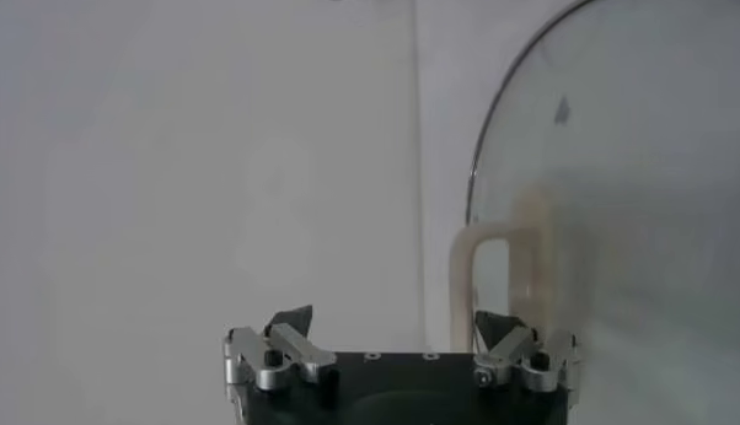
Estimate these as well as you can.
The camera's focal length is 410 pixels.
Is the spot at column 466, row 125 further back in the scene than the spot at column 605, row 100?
yep
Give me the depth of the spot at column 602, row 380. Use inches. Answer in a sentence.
The camera sees the spot at column 602, row 380 at a depth of 7 in.
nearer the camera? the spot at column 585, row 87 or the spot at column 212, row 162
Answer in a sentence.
Of the spot at column 585, row 87 and the spot at column 212, row 162, the camera is closer to the spot at column 585, row 87.
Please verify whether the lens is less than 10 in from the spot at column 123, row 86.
nope
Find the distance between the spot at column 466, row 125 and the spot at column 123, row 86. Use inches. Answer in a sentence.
The spot at column 466, row 125 and the spot at column 123, row 86 are 14 in apart.
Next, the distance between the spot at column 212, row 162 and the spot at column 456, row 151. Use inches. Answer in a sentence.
The spot at column 212, row 162 and the spot at column 456, row 151 sit about 11 in from each other.
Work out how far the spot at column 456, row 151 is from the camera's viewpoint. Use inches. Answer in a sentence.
The distance from the camera to the spot at column 456, row 151 is 14 in.
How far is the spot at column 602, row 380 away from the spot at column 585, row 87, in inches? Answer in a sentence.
The direct distance between the spot at column 602, row 380 and the spot at column 585, row 87 works out to 5 in.
